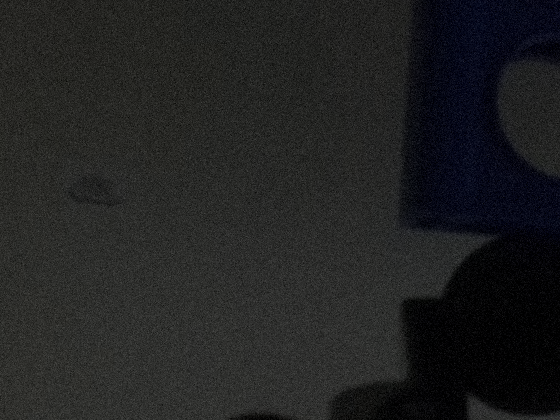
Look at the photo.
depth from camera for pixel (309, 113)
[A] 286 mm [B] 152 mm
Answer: A
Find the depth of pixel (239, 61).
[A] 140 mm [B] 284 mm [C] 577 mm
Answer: B
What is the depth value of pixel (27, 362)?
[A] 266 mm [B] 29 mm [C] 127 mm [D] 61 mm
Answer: A
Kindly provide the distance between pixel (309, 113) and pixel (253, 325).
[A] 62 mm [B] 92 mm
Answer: A
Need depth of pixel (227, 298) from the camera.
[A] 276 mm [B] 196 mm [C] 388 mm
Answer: A
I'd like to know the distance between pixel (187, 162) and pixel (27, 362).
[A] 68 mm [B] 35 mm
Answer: A
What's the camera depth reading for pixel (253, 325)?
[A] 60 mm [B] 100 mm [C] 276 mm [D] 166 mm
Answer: C
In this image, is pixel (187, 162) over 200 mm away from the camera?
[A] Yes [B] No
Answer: A
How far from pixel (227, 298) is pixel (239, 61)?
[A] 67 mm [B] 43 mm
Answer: A
